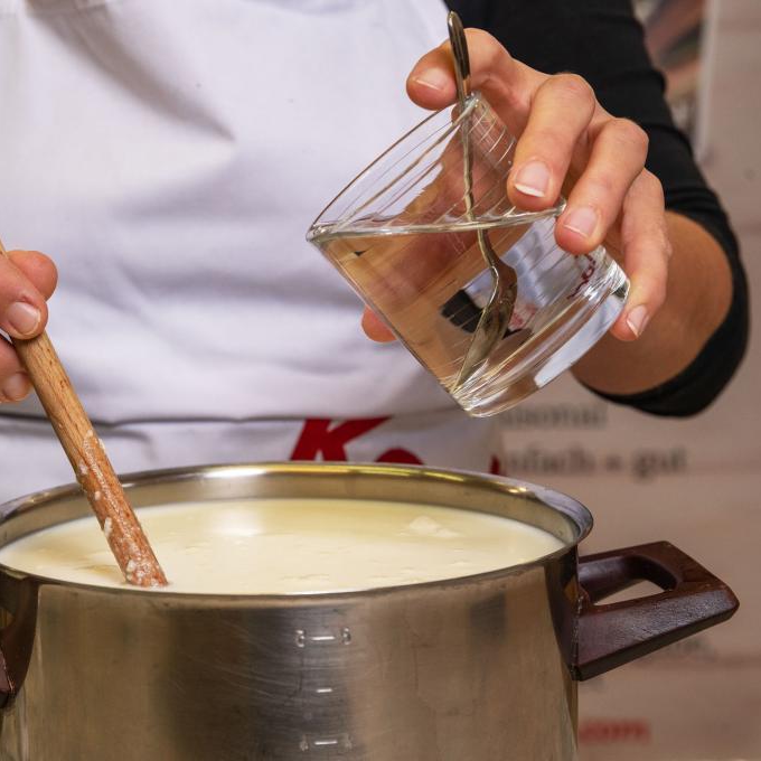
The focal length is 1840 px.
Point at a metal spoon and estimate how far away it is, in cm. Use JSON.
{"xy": [494, 263], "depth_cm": 66.2}
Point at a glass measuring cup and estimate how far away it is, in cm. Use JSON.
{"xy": [451, 270], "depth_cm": 66.5}
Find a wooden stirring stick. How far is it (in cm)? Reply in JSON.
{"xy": [36, 347], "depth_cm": 66.9}
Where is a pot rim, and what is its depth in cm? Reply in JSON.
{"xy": [256, 470], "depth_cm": 77.3}
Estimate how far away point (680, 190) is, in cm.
94.7
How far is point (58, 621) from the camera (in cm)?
58.7
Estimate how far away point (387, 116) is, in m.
0.907
